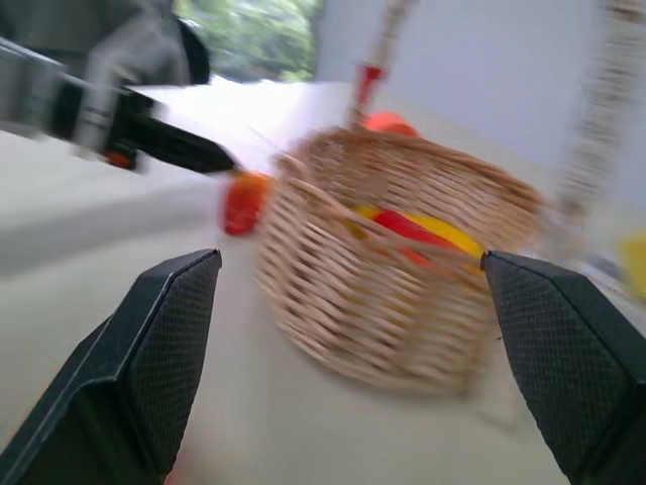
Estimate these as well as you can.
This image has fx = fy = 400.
is the spot at pixel (x=198, y=331) further away than 35 millimeters from cam
Reply YES or NO.

YES

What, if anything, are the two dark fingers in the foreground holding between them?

The two dark fingers do not appear to be gripping anything, although a woven basket is visible beyond them.

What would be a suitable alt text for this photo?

A wrist-camera view shows a woven basket containing red and yellow items on a pale surface, with another robotic arm at the upper left.

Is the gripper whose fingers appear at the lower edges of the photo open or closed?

It is open.

